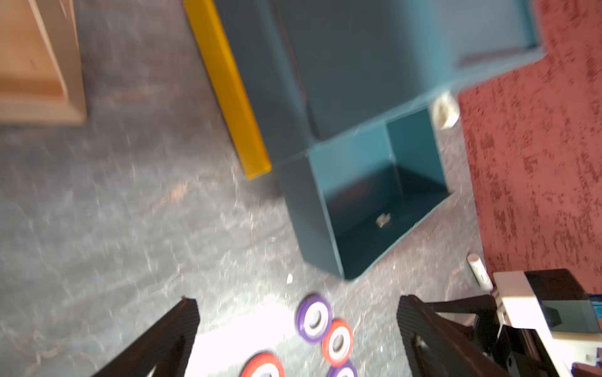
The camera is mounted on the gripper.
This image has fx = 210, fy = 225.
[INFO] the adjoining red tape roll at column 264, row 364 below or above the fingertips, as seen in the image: Below
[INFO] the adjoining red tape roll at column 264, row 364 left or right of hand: Left
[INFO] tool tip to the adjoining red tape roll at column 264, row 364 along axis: 7.2 cm
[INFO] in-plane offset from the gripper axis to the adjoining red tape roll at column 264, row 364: Left 4.0 cm, down 20.0 cm
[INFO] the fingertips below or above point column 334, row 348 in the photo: Above
